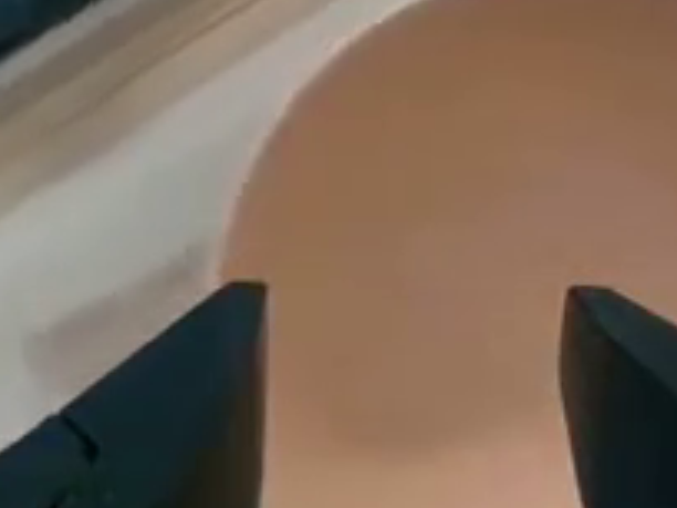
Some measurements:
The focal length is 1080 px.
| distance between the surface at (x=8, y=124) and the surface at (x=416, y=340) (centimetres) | 12.7 |
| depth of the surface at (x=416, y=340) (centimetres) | 28.0 |
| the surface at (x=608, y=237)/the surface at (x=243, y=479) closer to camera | surface at (x=243, y=479) |
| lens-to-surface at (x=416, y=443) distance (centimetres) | 27.9 |
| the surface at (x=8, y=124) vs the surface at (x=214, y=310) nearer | surface at (x=214, y=310) |
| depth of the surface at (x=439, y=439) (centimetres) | 28.0 |
